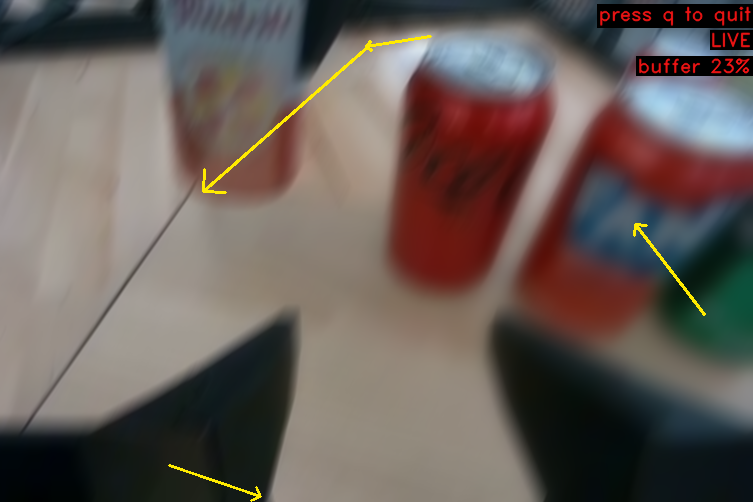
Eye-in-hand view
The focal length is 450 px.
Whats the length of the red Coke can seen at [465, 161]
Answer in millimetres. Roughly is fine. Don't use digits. one hundred twenty-eight millimetres
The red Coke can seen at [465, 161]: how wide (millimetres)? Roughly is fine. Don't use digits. sixty millimetres
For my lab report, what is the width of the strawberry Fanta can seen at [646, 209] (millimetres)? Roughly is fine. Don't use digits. sixty-five millimetres
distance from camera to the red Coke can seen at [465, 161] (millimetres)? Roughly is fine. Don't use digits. one hundred ninety millimetres
